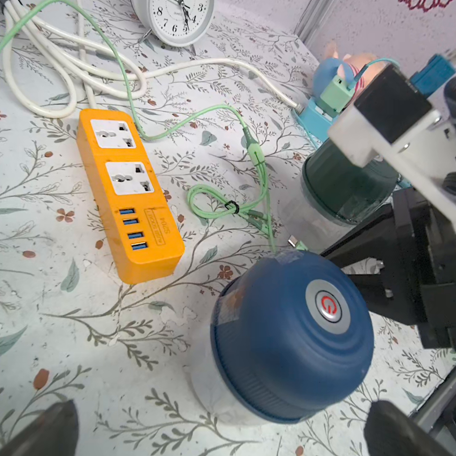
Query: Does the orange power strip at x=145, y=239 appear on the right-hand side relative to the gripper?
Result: no
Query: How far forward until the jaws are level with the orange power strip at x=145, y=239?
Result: About 5.9 in.
